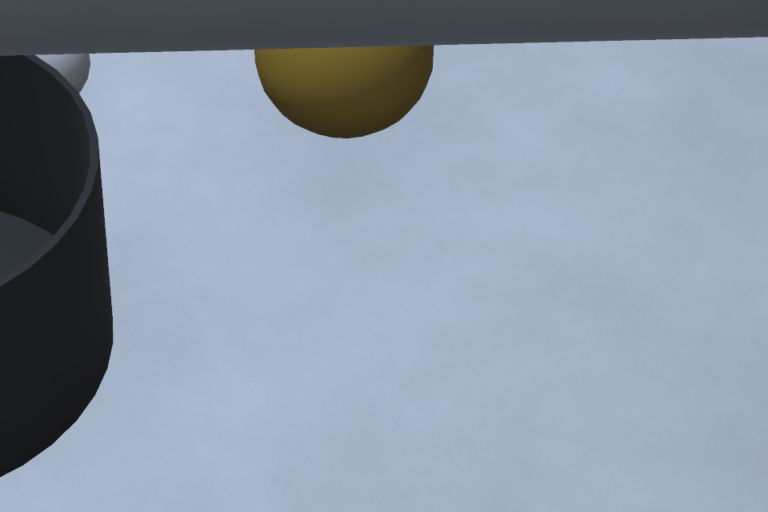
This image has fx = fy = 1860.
Operator: Can you tell how far the spot at (162, 12) is from the camera?
[A] 210 mm [B] 587 mm [C] 351 mm [D] 126 mm
Robot: C
Operator: Can you tell how far the spot at (338, 118) is from the camera?
[A] 1528 mm [B] 418 mm [C] 800 mm [D] 219 mm
Robot: C
Operator: Can you tell how far the spot at (631, 48) is from the camera?
[A] 1432 mm [B] 887 mm
Robot: B
Operator: Can you tell how far the spot at (698, 206) is from the camera?
[A] 414 mm [B] 807 mm [C] 212 mm
Robot: B
Operator: Can you tell how far the spot at (102, 242) is from the camera?
[A] 700 mm [B] 498 mm [C] 252 mm [D] 354 mm
Robot: A
Operator: Can you tell how far the spot at (382, 491) is from the camera?
[A] 244 mm [B] 691 mm [C] 411 mm
Robot: B
Operator: What's the distance to the spot at (482, 40) from the camera position?
[A] 385 mm [B] 698 mm [C] 2298 mm [D] 1266 mm
Robot: A
Operator: Not the pixel distance, the real one: how far is the spot at (482, 40) from the spot at (631, 48)?
[A] 1703 mm [B] 936 mm [C] 515 mm
Robot: C
